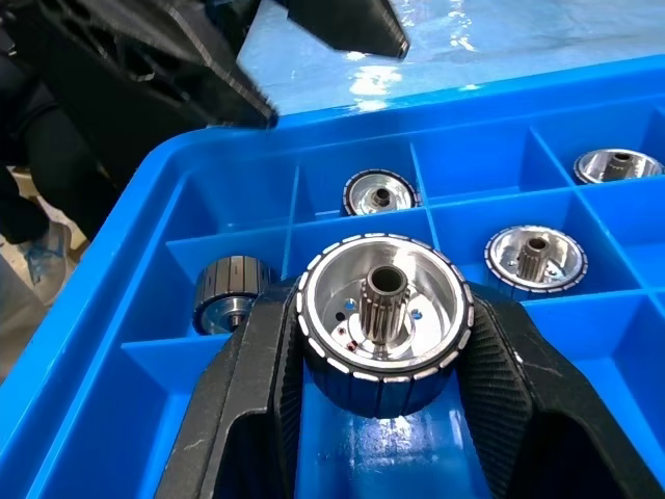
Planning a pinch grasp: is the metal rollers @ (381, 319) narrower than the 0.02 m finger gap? Nope.
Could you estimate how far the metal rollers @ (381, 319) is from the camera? 7.6 cm.
